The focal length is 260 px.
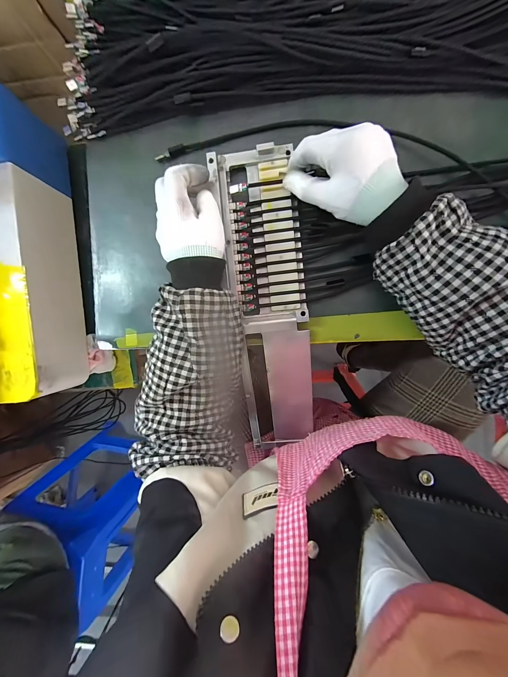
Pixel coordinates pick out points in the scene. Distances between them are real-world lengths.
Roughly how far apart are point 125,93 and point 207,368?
33.0 cm

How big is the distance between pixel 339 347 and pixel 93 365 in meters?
0.621

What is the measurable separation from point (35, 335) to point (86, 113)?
31.5 cm

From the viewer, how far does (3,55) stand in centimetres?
41.7

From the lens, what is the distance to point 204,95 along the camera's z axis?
0.294m

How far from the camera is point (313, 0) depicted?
275mm

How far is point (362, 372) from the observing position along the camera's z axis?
1.009 meters

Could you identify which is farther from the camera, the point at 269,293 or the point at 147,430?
the point at 269,293

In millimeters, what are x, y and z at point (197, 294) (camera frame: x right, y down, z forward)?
(-54, -42, 246)

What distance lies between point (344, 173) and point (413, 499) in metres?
0.268

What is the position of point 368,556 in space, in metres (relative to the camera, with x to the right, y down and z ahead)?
(0.082, 0.157, 0.184)

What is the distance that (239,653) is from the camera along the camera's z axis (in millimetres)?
145

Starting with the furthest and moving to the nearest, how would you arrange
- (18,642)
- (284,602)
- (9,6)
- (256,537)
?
(18,642) → (9,6) → (256,537) → (284,602)

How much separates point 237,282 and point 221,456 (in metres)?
0.202

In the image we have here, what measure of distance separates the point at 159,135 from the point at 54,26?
299 mm

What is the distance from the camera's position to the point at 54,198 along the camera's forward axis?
43.9 centimetres

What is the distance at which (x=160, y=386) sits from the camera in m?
0.257

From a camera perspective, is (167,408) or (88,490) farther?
(88,490)

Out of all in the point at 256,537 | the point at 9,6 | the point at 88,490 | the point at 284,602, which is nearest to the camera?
the point at 284,602

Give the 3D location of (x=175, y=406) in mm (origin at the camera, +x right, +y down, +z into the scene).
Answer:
(-84, 72, 273)

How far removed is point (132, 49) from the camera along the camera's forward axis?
0.921 ft

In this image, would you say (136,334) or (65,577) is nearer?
(136,334)

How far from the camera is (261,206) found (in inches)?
11.86
